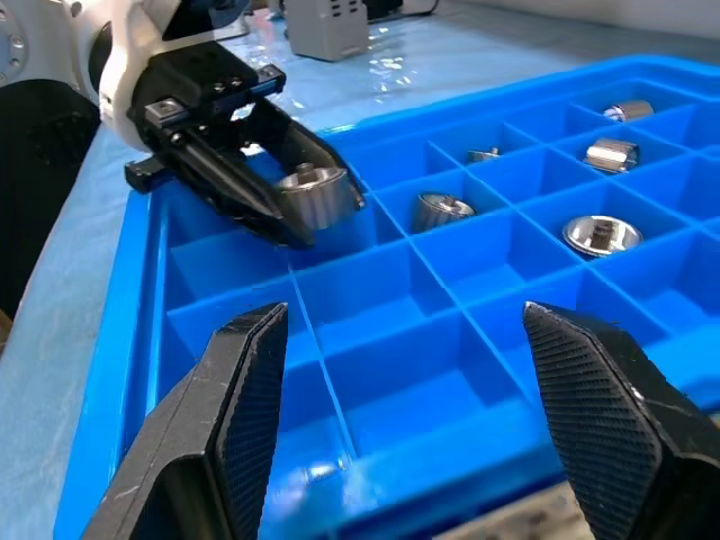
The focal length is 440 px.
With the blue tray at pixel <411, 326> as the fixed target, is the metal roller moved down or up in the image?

down

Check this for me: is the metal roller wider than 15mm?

yes

